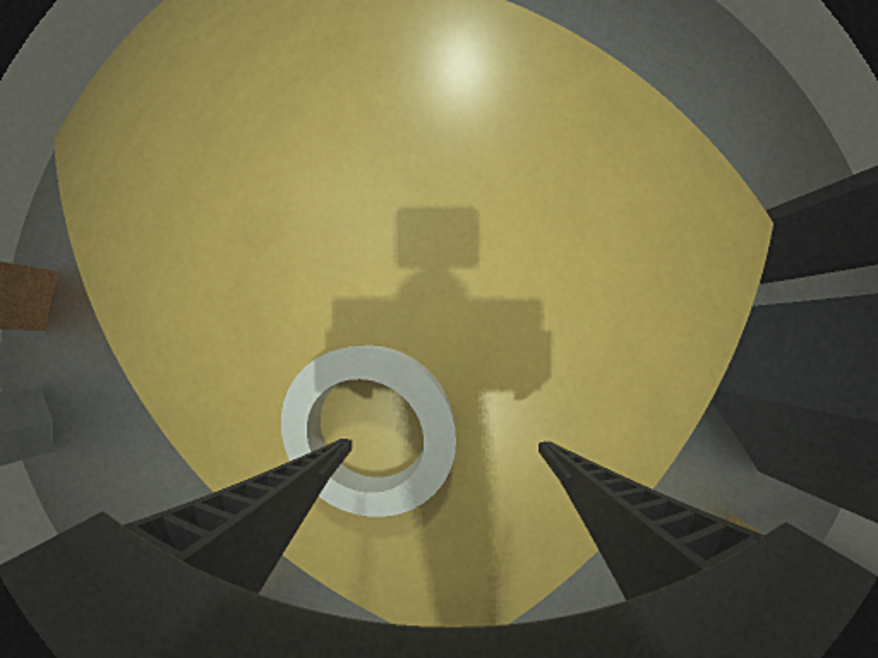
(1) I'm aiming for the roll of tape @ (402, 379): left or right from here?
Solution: Left.
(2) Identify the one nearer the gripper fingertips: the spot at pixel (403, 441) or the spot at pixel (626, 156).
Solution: The spot at pixel (403, 441).
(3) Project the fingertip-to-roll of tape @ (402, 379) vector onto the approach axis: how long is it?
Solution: 3.5 centimetres.
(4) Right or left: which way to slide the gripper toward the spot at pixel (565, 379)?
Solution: Right.
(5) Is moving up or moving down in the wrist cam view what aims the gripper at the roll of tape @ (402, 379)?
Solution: Up.
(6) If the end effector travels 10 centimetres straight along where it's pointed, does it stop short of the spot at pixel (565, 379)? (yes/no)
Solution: No.
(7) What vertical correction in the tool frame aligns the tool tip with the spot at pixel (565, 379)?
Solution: Up by 2.3 centimetres.
